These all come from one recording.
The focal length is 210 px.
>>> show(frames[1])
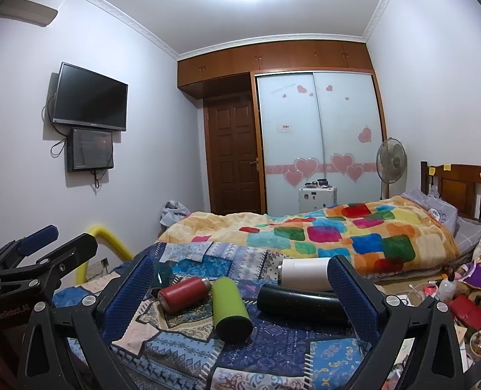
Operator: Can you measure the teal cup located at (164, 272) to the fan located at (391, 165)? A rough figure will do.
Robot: 1.9 meters
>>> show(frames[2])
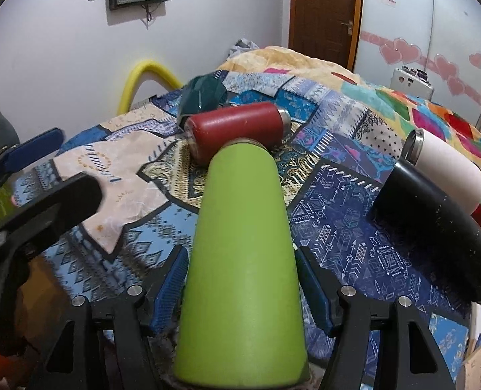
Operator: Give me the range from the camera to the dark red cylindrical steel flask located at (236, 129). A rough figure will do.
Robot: 0.2 meters
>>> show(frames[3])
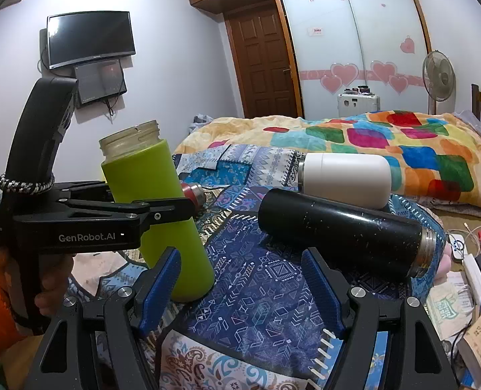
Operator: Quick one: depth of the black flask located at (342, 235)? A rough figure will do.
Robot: 0.2 meters
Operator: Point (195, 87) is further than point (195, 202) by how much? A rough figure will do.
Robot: 1.6 meters
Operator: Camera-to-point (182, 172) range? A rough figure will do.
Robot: 0.8 meters
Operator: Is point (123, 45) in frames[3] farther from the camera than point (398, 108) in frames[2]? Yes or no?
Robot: yes
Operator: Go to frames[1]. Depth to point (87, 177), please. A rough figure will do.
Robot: 1.2 meters
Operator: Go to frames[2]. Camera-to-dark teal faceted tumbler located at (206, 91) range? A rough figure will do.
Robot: 0.3 meters
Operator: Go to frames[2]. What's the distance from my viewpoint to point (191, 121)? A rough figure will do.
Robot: 0.2 meters
